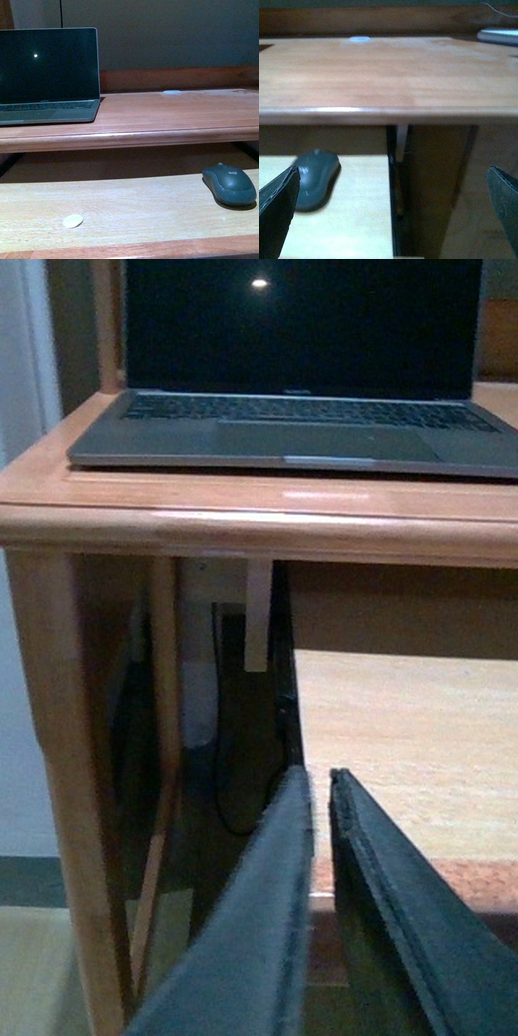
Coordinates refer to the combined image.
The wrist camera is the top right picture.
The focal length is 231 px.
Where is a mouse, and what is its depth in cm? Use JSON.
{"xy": [315, 179], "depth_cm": 26.3}
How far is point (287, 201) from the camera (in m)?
0.088
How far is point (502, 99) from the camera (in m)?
0.316
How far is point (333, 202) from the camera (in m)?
0.271
